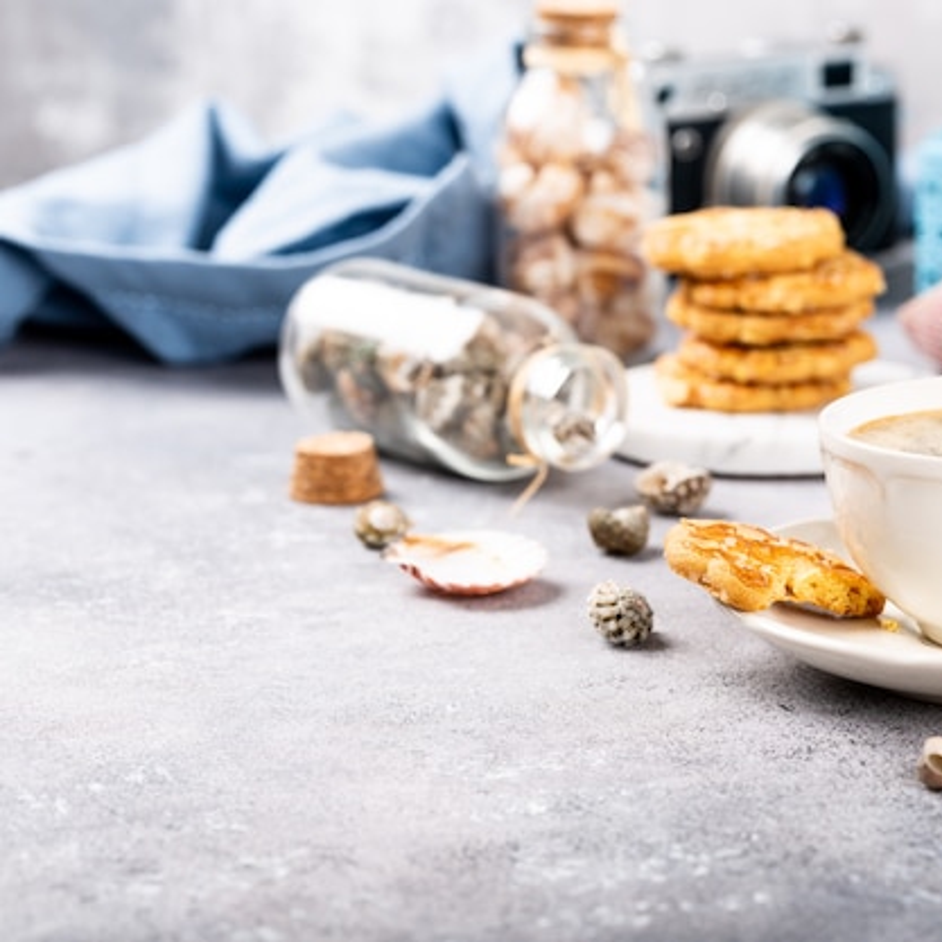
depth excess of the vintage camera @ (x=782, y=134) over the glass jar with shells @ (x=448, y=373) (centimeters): 29.7
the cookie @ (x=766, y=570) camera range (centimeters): 76.2
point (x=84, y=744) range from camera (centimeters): 75.2
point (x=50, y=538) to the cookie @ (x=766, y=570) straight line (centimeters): 27.3
